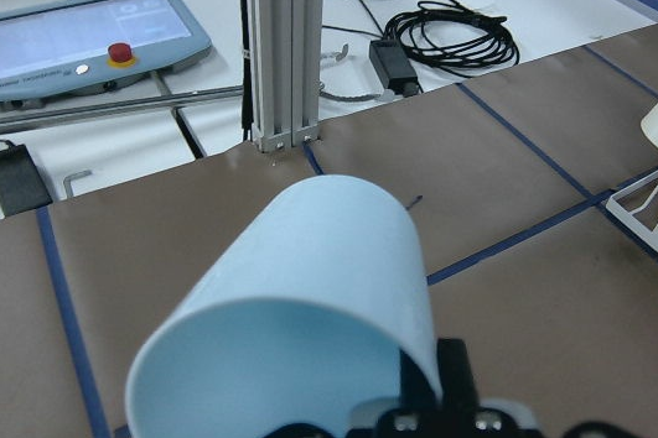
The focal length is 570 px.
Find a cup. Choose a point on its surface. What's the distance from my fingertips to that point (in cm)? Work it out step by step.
Where the fingertips would meet: at (440, 374), depth ≈ 16.0 cm
Cup: at (291, 333), depth ≈ 18.5 cm
Forward = object depth - fingertip depth = 18.5 - 16.0 = 2.5 cm
Right of the fingertips ≈ -4.6 cm
Down from the fingertips ≈ -0.4 cm
Total distance = √(forward² + right² + down²) = √(2.5² + (-4.6)² + (-0.4)²) = 5.3 cm
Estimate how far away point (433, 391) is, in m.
0.128
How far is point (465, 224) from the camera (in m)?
0.566
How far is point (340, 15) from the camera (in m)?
0.990
